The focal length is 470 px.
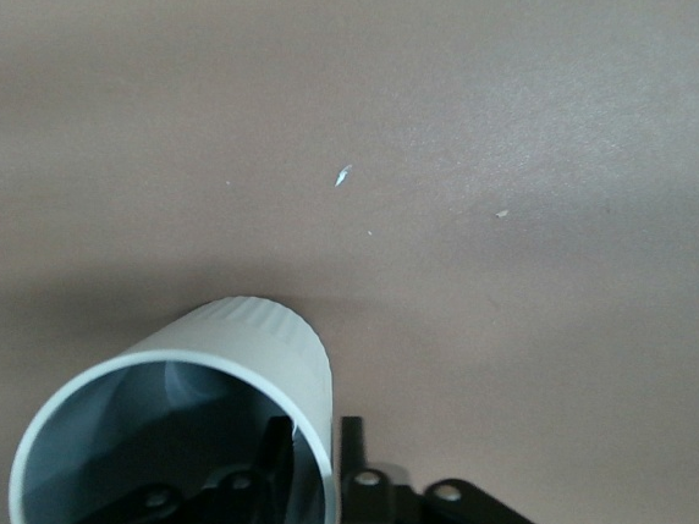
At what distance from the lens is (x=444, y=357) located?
0.210 meters

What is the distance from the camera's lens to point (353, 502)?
10.6 cm

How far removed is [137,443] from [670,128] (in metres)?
0.251

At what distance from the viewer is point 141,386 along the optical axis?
184 millimetres

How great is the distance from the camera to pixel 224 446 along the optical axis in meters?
0.202

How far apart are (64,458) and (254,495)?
0.067 m

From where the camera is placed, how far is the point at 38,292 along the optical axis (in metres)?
0.204

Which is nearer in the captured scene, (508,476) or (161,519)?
(161,519)

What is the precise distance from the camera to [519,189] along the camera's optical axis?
203 millimetres

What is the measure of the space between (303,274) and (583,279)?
4.83 inches

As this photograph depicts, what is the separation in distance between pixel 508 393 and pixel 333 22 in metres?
0.177

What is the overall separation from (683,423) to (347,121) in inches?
8.03

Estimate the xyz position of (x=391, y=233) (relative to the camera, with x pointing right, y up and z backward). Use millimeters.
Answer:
(18, 12, -204)

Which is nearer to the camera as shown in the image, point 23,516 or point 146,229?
point 23,516

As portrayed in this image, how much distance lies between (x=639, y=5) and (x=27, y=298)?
0.288 m

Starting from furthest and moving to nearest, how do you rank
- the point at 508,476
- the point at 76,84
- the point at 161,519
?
1. the point at 508,476
2. the point at 76,84
3. the point at 161,519

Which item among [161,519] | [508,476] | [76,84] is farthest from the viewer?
[508,476]

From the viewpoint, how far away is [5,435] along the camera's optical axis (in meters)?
0.210

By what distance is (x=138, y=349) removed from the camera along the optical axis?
12.7 centimetres

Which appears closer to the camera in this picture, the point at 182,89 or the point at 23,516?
the point at 23,516

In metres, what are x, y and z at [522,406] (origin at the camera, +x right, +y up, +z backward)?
(0.078, -0.065, -0.213)

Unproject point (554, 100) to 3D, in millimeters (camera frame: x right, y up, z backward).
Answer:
(86, 68, -199)

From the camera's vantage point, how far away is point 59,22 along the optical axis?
193mm
